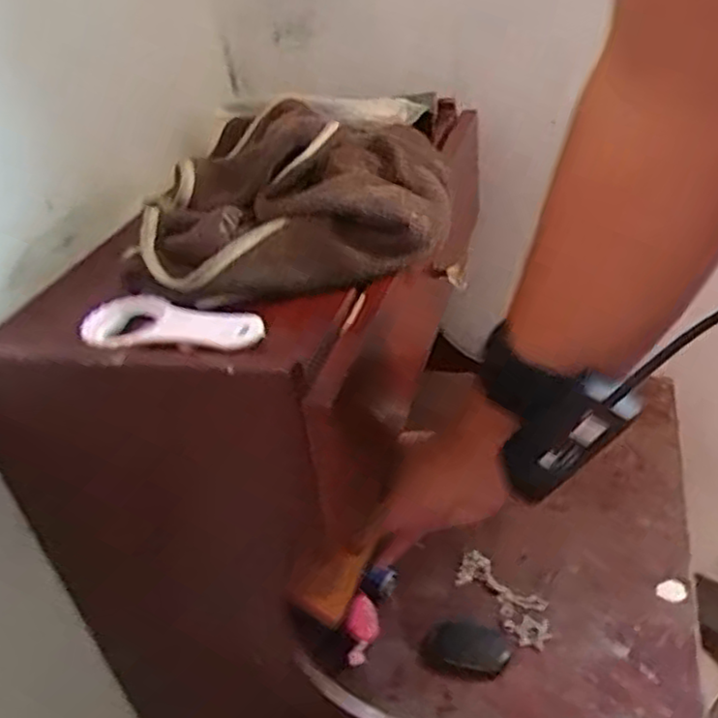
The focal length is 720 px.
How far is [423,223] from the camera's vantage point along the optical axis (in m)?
0.389

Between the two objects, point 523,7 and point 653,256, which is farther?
point 523,7

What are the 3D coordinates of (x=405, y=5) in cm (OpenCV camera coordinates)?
(3.9, -29.7, 60.2)

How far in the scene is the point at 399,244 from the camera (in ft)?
1.292

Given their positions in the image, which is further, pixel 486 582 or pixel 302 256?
pixel 486 582

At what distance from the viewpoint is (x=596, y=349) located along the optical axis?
337 millimetres

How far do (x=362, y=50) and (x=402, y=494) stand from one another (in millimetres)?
379

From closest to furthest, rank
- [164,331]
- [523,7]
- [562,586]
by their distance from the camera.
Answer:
[164,331]
[562,586]
[523,7]

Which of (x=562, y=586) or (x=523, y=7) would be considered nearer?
(x=562, y=586)

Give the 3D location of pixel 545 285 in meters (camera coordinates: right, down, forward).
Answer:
(0.093, -0.036, 0.356)

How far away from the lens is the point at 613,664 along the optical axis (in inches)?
19.25

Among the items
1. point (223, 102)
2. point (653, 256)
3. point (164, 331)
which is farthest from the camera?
point (223, 102)

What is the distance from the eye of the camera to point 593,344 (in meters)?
0.337

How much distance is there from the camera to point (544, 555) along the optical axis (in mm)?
573

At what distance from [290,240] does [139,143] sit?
232mm

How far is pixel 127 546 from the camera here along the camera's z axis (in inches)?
19.50

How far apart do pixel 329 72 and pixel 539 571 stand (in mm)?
442

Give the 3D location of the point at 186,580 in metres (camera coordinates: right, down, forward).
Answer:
(-0.132, 0.169, 0.549)

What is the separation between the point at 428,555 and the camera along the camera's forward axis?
0.583 meters

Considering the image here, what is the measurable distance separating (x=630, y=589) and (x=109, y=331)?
1.344ft

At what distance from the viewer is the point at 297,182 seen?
1.357 feet

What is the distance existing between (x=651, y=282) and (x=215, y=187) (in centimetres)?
24.4

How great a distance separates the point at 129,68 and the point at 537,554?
0.478 metres
